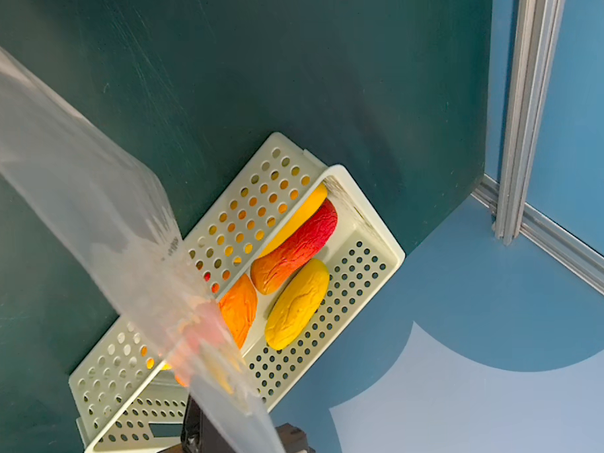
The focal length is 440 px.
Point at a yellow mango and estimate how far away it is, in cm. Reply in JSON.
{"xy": [297, 304], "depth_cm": 54.8}
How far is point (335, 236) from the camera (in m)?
0.575
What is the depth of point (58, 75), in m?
0.273
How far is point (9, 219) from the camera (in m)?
0.311
